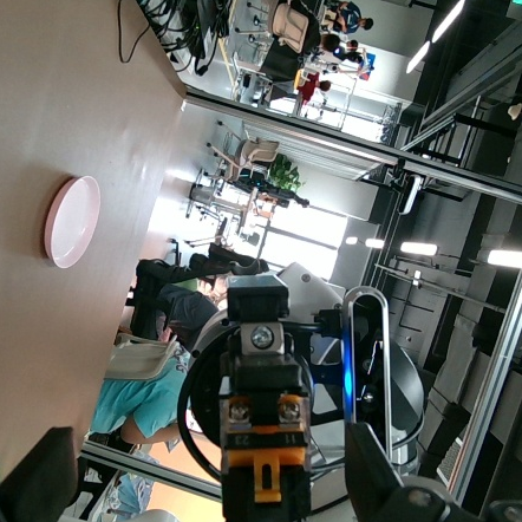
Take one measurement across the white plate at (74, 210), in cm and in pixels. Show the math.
Actual size ≈ 18.0 cm
Opposite edges: (58, 266), (85, 176)
Size in the image = √((85 - 58)² + (266 - 176)²) = 94 px
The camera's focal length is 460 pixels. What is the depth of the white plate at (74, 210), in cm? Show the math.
Depth = focal length × actual size / size in the image = 460 × 18.0 / 94 = 88.1 cm
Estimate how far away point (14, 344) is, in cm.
82.1
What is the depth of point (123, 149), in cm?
104.4
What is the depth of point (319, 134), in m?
1.25
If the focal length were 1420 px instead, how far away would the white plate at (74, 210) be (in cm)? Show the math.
Depth = focal length × actual size / size in the image = 1420 × 18.0 / 94 = 271.9 cm
